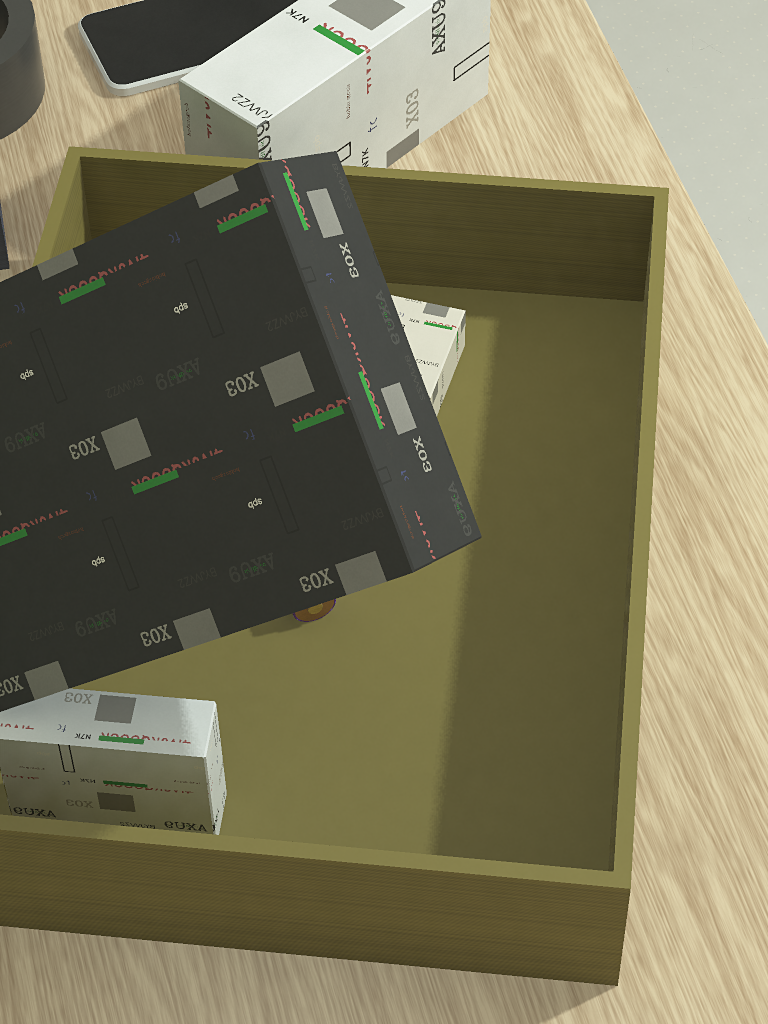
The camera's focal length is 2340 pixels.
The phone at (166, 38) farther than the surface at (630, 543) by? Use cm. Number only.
27.8
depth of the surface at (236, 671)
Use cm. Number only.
105.2
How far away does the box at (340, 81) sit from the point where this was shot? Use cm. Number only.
119.7
